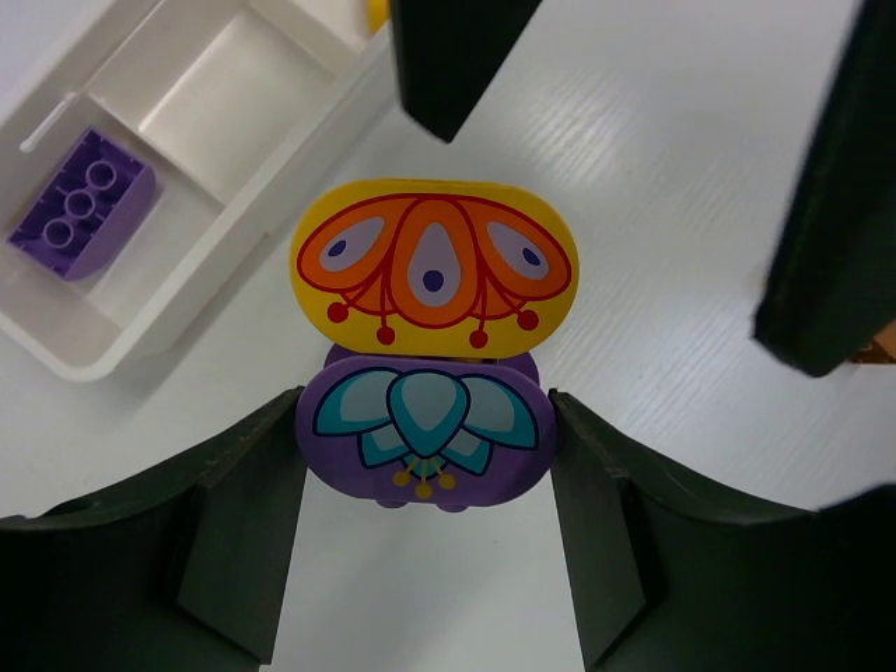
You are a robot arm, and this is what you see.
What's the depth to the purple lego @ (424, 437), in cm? Around 13.0 centimeters.
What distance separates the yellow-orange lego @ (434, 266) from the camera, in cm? 11.9 centimeters or so.
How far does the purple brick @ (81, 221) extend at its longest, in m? It measures roughly 0.063 meters.
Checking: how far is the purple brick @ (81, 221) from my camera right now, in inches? The purple brick @ (81, 221) sits about 9.8 inches away.
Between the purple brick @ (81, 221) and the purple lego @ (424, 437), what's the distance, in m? roughly 0.215 meters
